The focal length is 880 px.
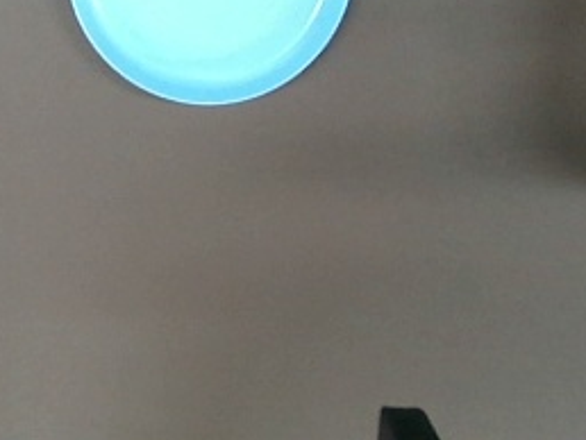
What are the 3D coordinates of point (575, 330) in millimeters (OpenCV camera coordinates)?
(205, 79, 692)

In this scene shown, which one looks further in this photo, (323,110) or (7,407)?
(7,407)

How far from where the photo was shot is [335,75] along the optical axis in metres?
0.601

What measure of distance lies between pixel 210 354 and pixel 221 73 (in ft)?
0.695

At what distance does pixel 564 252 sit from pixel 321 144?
197mm

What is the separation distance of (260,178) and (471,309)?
18.6 cm

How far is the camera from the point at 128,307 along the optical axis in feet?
2.096

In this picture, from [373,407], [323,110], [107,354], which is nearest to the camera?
[323,110]

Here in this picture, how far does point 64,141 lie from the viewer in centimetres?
59.1

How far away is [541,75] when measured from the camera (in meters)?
0.621

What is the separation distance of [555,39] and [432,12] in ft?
0.284

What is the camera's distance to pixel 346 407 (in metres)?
0.690

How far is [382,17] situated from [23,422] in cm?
39.7

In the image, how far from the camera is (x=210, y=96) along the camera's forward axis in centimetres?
58.0

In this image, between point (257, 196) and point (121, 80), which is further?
point (257, 196)

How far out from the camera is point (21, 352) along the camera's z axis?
0.641 metres

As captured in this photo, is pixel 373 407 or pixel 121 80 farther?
pixel 373 407

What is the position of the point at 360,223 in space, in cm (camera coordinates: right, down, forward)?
(4.6, 0.1, 64.0)

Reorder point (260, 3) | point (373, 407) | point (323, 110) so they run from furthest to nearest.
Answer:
point (373, 407) > point (323, 110) > point (260, 3)

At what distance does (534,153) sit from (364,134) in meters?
0.121

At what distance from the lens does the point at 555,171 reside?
646 mm

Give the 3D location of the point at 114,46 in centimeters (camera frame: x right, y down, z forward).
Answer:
(-11.7, -11.4, 56.2)

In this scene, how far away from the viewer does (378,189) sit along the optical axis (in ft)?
2.077
